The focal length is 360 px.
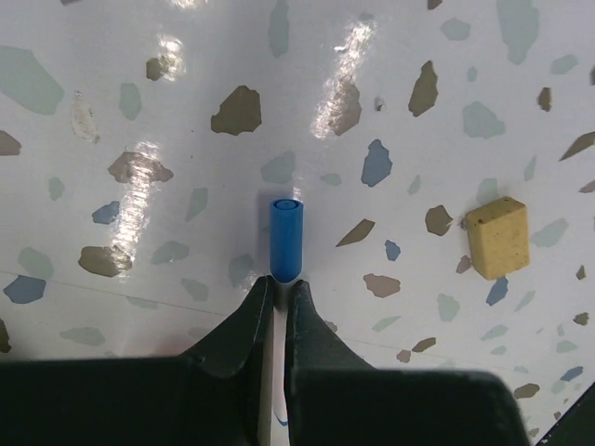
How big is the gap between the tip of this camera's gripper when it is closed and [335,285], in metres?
0.030

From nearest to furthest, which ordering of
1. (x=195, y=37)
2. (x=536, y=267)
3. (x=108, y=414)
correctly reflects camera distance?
(x=108, y=414) → (x=195, y=37) → (x=536, y=267)

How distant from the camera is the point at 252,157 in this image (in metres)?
0.134

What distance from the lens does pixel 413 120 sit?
13.9cm

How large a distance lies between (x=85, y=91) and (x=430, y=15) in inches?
4.62

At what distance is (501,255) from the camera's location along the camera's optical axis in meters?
0.161

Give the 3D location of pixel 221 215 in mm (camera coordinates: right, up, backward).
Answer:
(-32, 4, -141)

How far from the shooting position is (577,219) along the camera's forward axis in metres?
0.177

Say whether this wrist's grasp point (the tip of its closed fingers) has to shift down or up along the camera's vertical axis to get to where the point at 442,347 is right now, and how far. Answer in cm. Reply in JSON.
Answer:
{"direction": "down", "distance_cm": 4.3}

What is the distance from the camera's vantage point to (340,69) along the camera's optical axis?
0.126 meters

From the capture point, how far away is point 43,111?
115 millimetres

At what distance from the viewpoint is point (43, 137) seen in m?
0.118

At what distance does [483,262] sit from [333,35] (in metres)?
0.116

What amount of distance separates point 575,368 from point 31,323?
306 millimetres

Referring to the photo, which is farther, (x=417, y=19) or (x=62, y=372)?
(x=417, y=19)

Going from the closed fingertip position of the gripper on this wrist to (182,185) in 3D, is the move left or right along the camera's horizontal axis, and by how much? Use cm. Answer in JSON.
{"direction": "left", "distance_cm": 3.6}

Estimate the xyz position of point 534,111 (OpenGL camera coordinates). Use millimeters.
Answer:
(94, 47, -146)

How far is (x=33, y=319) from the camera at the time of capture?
5.75 inches

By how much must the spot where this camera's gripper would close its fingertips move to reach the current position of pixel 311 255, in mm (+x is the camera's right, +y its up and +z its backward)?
(12, 12, -9)

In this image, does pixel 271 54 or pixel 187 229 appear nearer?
pixel 271 54

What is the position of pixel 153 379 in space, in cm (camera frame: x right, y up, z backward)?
(-1.3, -1.4, -3.2)

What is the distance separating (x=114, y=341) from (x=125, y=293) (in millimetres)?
27

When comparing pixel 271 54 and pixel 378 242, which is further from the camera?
pixel 378 242

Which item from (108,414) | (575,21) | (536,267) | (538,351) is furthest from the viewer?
(538,351)

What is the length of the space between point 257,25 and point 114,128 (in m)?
0.058

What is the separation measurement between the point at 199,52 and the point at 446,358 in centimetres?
19.5

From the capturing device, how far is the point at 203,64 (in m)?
0.117
